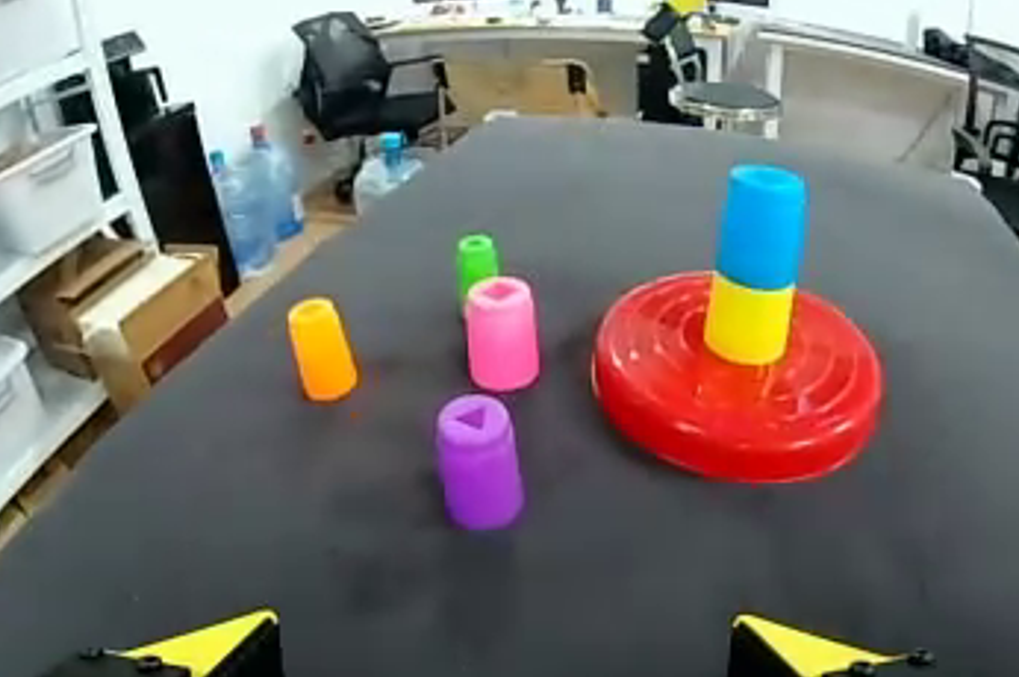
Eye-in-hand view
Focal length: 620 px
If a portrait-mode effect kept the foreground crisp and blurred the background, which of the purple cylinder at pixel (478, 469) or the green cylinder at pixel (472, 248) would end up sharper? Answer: The purple cylinder
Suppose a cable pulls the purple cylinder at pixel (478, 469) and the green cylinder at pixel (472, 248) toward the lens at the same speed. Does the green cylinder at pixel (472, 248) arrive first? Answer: No
